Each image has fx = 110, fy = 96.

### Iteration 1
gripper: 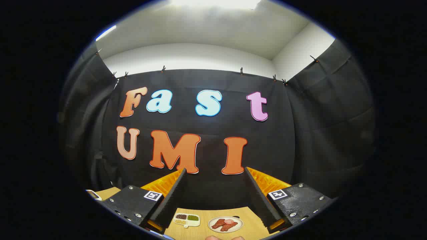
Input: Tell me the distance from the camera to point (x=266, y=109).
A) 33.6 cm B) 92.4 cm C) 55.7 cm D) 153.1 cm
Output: B
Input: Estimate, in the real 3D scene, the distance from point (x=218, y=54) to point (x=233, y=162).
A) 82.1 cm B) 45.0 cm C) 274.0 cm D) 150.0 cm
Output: C

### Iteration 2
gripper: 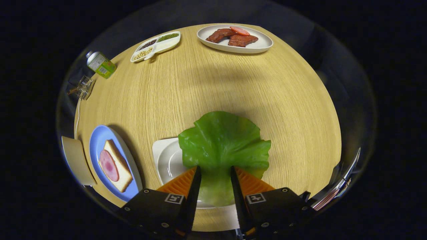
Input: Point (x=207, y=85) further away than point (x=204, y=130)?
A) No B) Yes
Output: B
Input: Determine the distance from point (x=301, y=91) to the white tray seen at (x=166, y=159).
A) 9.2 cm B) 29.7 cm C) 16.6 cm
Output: B
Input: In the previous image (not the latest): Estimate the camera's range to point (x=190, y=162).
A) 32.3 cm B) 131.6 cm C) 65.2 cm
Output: C
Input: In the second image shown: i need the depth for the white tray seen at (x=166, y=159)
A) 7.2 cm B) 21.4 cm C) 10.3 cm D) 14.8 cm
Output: D
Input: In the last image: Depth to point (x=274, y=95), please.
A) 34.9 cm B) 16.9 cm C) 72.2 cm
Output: B
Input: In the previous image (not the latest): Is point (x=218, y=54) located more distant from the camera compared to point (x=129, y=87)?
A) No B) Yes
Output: B
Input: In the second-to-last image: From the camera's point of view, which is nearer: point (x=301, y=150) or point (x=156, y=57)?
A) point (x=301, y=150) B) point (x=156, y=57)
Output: A
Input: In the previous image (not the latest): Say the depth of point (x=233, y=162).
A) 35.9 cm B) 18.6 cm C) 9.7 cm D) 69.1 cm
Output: D
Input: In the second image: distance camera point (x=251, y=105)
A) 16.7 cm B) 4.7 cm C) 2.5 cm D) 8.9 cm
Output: A
